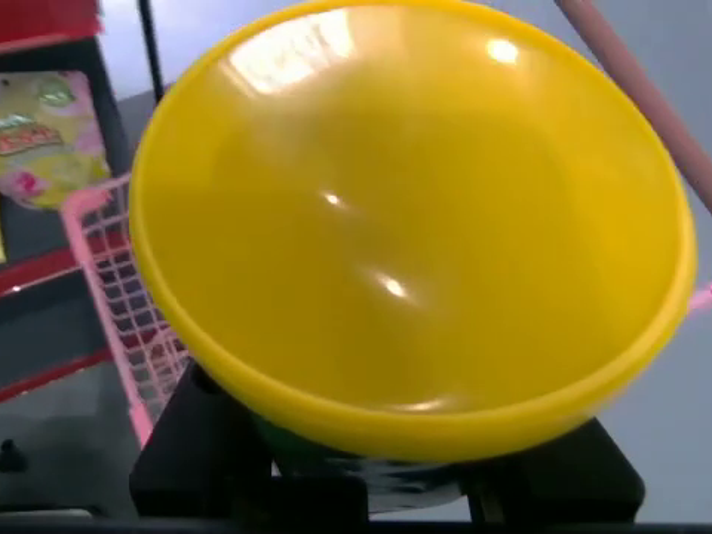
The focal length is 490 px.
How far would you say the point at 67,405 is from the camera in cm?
100.8

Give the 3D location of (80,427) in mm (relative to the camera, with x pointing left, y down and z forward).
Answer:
(605, 355, 1006)

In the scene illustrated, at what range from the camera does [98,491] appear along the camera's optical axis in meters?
0.987

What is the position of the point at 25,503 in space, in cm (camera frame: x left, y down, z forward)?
(68.7, 49.3, 94.1)

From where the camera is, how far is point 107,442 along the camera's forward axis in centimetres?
101.4

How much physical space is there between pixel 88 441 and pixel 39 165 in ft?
2.272

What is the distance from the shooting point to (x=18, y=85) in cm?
52.8

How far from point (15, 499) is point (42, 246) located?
64.7 centimetres

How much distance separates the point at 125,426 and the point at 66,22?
925mm

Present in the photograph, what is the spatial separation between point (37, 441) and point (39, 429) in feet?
0.080

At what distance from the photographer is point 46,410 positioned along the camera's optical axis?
3.264 ft

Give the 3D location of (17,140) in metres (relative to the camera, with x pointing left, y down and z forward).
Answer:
(0.406, -0.152, 0.544)

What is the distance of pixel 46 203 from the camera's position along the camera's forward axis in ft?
2.052

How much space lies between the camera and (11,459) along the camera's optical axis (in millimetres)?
949

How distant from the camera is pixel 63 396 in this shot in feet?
3.312

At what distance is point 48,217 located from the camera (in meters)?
0.663

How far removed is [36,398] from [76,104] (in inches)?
29.55
